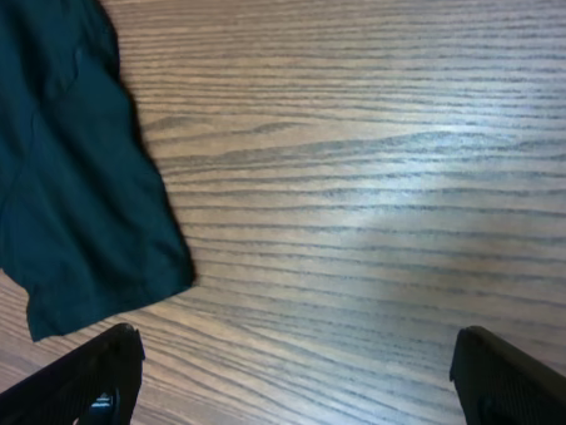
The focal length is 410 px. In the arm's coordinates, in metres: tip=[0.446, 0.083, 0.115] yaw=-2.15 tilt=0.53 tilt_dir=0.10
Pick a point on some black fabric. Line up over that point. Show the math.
Black fabric: at (34, 198)
Spot straight below the gripper: (380, 260)
Offset right in the image ≈ -0.252 m
Offset up in the image ≈ 0.030 m
Image right, in the arm's axes = (cos(yaw), sin(yaw)) = (cos(-2.15), sin(-2.15)) = (-0.547, -0.837)
Image up, in the arm's axes = (-sin(yaw), cos(yaw)) = (0.837, -0.547)
Move = offset right × image right + offset up × image up = -0.252 × (-0.547, -0.837) + 0.030 × (0.837, -0.547) = (0.163, 0.195) m
Target = tip + move = (0.446, 0.083) + (0.163, 0.195) = (0.609, 0.278) m
Length of the move = √(0.163² + 0.195²) = 0.254 m
Lined up before moving (within 0.02 m)? 0.254 ≥ 0.02, so no
